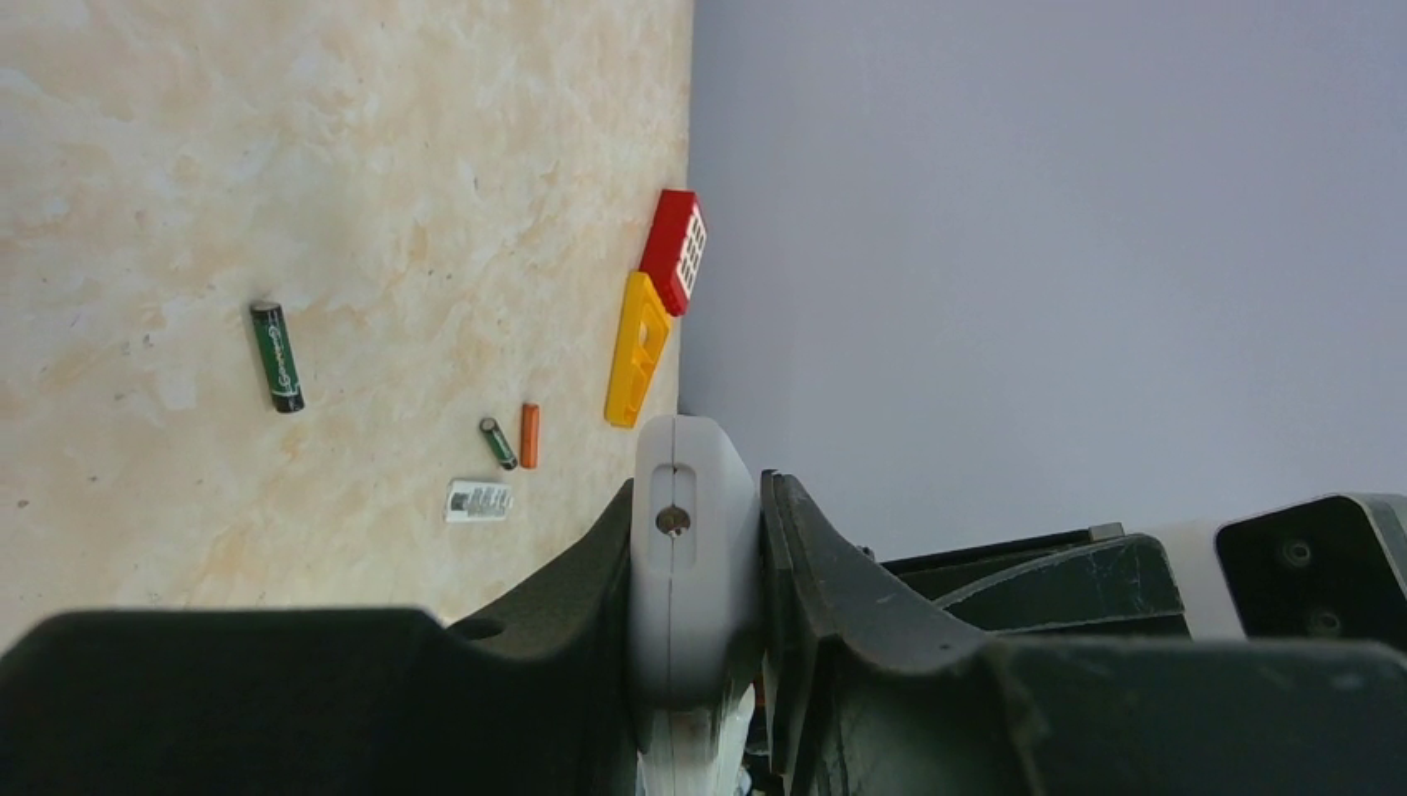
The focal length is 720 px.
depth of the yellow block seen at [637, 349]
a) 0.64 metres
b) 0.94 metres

a) 0.64 metres

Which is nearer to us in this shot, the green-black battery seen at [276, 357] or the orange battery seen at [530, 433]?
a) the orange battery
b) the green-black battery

b) the green-black battery

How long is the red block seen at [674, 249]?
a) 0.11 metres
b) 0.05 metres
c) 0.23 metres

a) 0.11 metres

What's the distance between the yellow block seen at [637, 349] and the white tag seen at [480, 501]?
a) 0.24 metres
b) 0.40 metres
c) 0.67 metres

a) 0.24 metres

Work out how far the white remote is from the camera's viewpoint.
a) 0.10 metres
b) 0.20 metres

a) 0.10 metres

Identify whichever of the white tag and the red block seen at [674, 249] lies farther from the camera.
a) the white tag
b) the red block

b) the red block

